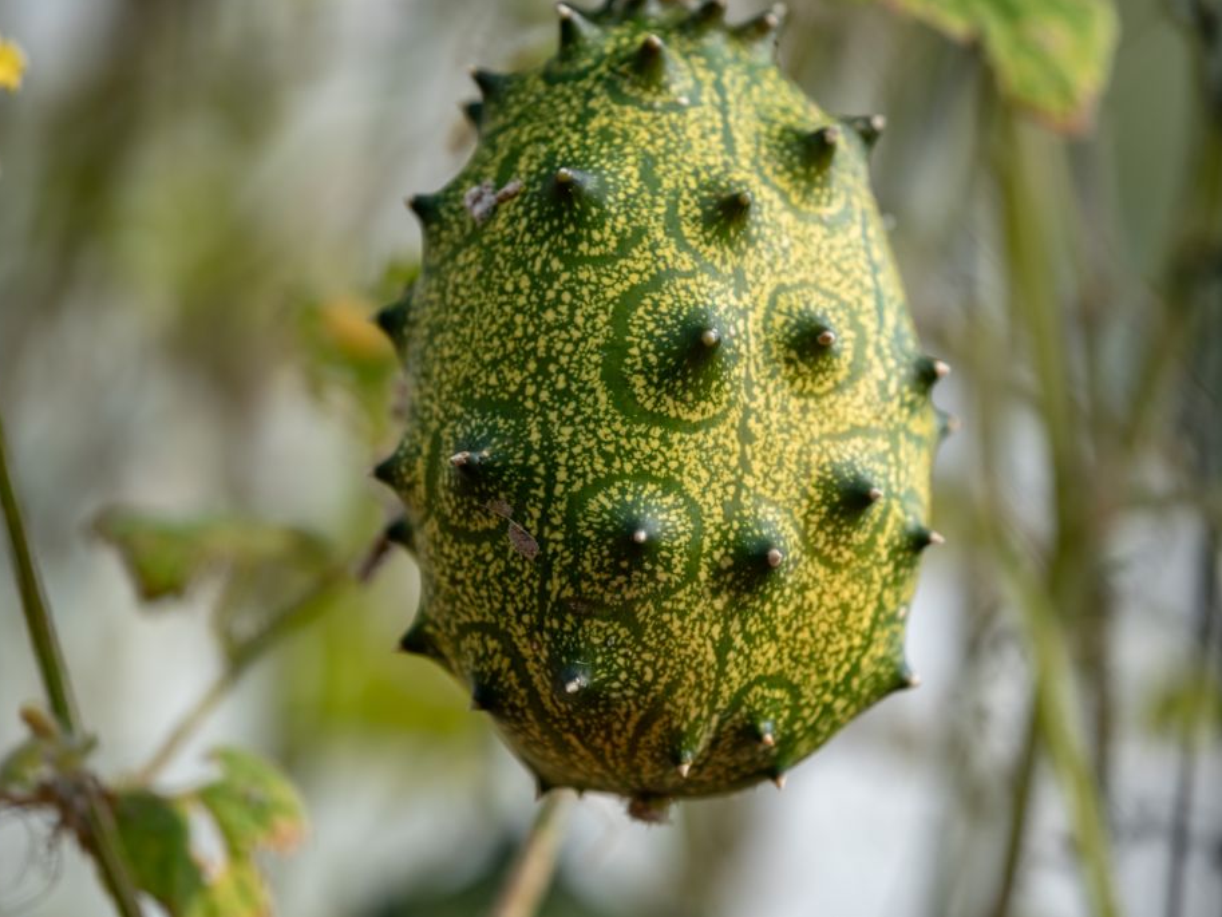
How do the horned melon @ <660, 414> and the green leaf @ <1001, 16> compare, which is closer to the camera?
The horned melon.
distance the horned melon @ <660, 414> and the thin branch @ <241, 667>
14.0cm.
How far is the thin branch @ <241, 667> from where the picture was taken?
46.0cm.
